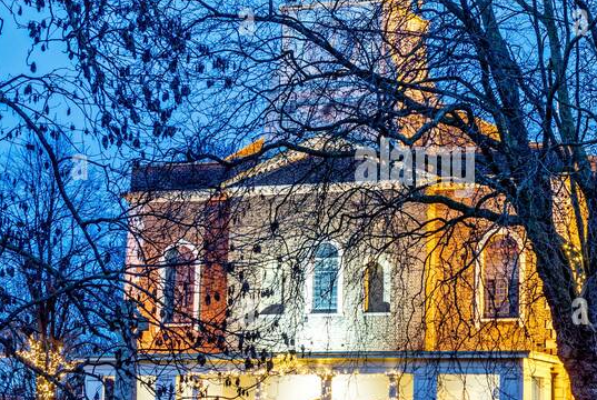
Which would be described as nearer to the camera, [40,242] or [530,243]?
[40,242]

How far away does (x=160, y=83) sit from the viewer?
12.3 meters

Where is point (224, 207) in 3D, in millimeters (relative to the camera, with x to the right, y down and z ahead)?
(-1045, 103, 19426)

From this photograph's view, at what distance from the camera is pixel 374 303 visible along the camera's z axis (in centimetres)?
5261

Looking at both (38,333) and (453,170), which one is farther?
(453,170)

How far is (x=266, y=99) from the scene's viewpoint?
71.0ft

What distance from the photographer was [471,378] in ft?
163

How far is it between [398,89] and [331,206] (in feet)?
7.92

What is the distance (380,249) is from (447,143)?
4631mm

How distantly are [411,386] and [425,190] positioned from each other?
24652mm

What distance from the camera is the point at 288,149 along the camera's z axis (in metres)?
23.5

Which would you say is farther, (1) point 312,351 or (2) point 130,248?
(1) point 312,351

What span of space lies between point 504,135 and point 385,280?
94.7 ft

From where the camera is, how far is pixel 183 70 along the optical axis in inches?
509

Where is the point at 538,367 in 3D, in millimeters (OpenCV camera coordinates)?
(8922, 6229, 50118)

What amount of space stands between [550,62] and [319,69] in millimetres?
3820

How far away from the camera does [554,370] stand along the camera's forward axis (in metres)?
51.9

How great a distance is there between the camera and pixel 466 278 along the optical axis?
2673cm

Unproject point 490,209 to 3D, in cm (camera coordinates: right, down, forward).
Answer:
(370, 18, 2608)

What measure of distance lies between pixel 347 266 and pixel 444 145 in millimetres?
3010

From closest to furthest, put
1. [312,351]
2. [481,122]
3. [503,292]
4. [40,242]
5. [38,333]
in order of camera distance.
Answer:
[40,242] < [38,333] < [481,122] < [503,292] < [312,351]

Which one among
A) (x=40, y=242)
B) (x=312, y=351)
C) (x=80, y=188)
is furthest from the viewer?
(x=312, y=351)

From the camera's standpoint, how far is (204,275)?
1492 cm
